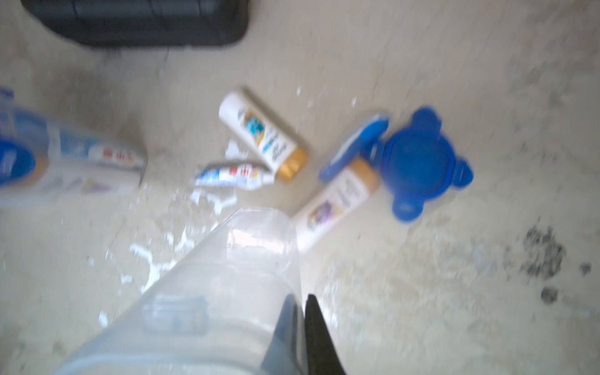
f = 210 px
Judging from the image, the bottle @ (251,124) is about 12cm long.
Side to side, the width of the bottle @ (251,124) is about 4cm.
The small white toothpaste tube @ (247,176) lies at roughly 26cm from the camera.
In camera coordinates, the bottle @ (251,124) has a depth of 25cm.
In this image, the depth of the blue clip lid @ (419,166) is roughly 25cm.
